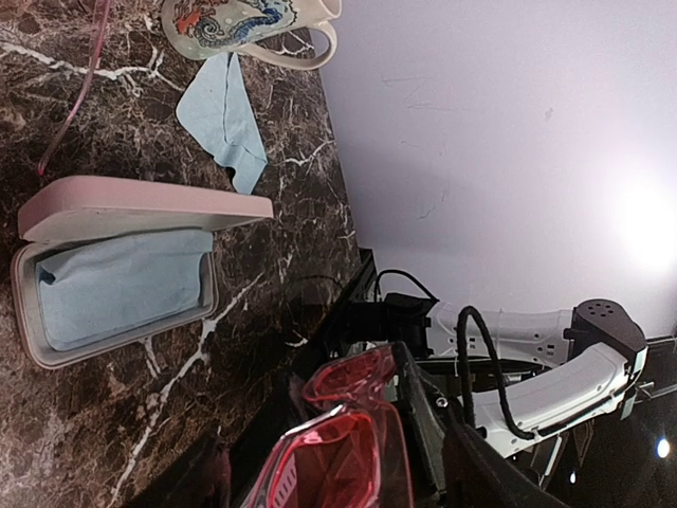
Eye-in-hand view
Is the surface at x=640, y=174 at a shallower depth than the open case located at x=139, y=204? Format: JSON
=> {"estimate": false}
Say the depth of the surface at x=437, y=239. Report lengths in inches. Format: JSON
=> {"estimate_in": 27.6}
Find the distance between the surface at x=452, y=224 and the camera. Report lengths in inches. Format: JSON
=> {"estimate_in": 26.8}
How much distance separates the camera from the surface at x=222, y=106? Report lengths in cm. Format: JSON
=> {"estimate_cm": 32.9}
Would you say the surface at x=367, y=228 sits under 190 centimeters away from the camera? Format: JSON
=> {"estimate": true}
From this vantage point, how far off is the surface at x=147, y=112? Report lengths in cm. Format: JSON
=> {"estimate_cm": 24.3}
